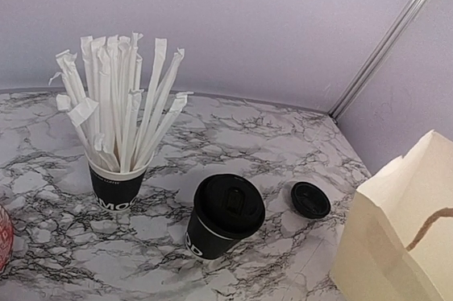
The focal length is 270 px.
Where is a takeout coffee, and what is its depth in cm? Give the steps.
Location: (226, 215)
Endpoints: (192, 210), (260, 226)
Apparent size = sqrt((260 - 192)^2 + (226 - 210)^2) = 70 px
Actual size ≈ 8.1 cm
Depth = focal length * actual size / apparent size = 270 * 8.1 / 70 = 31.2 cm
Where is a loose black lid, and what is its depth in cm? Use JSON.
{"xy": [311, 199], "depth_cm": 53.8}
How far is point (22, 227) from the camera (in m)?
0.305
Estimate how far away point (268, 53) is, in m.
0.638
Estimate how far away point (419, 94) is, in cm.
63.5
